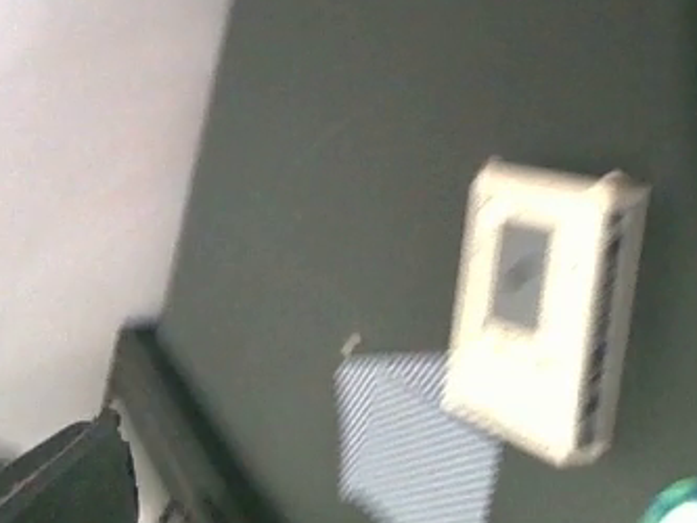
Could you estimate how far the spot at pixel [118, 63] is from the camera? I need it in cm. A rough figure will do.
63 cm or so.
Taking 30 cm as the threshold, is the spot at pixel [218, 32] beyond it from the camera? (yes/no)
yes
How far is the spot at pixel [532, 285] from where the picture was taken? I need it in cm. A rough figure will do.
Roughly 28 cm from the viewpoint.
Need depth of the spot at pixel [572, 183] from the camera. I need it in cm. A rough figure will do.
Looks like 29 cm.
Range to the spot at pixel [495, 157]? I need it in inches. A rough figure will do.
Somewhere near 13 in.
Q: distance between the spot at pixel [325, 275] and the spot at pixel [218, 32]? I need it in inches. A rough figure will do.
I'd say 12 in.
